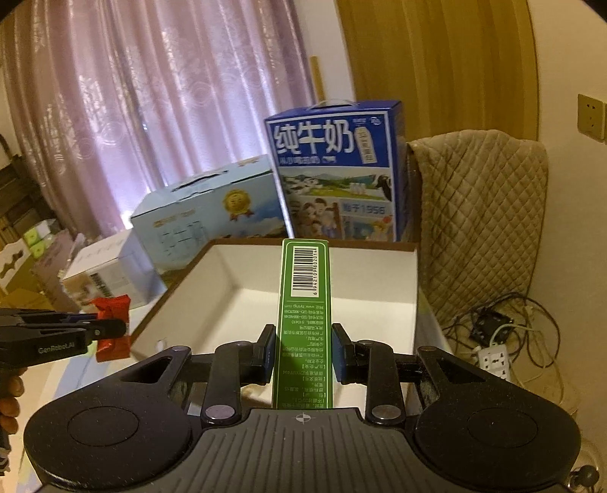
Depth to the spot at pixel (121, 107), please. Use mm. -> roughly 1058 mm
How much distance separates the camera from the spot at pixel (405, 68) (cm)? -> roughly 43.7 cm
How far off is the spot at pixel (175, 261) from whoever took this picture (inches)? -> roughly 20.0 in
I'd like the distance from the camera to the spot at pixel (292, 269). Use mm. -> roughly 156 mm
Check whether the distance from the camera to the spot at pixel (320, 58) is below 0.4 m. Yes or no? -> no
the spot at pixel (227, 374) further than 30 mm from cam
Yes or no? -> yes
